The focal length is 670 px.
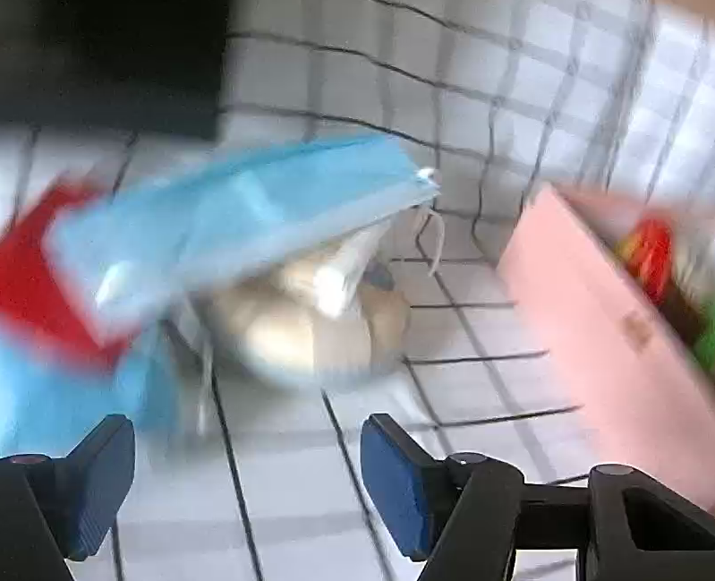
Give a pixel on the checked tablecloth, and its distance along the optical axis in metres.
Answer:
[510, 32], 0.401 metres

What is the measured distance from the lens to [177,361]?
10.37 inches

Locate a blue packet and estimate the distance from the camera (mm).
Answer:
[55, 401], 202 mm

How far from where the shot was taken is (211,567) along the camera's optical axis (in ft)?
0.70

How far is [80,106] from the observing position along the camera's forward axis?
0.727ft

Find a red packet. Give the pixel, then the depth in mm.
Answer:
(28, 285), 222 mm

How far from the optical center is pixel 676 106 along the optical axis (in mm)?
476

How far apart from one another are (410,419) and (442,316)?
0.07 meters

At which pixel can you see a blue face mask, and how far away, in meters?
(242, 221), 0.253 meters

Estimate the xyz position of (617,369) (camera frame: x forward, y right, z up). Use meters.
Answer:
(0.303, 0.126, -0.037)

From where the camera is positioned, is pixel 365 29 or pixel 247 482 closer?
pixel 247 482

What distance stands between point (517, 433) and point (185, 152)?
0.678ft

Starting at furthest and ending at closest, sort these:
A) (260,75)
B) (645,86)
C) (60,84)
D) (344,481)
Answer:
(645,86), (260,75), (344,481), (60,84)

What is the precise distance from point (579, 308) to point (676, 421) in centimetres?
8.2

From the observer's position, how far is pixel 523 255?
367 millimetres

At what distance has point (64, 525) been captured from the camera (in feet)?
0.29

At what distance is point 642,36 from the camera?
440 millimetres

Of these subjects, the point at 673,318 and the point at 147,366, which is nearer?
the point at 147,366

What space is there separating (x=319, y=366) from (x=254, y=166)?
8.7 centimetres

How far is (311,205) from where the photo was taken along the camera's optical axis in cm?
26.7

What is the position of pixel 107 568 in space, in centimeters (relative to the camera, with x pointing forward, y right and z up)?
(20.3, -8.2, -9.6)

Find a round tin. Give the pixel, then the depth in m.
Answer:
(304, 328), 0.263 m
